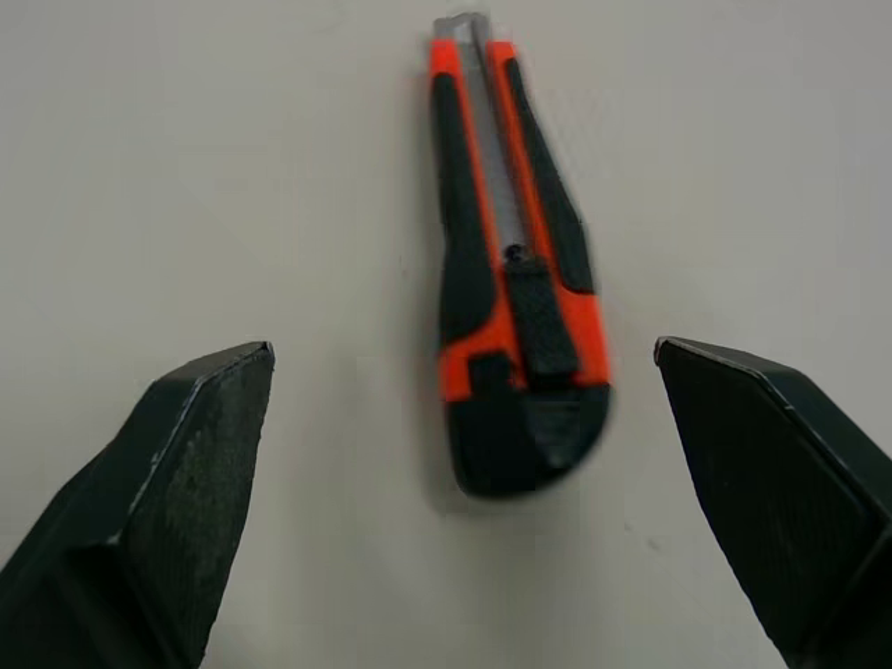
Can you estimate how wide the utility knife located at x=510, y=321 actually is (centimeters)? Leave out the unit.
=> 3.7
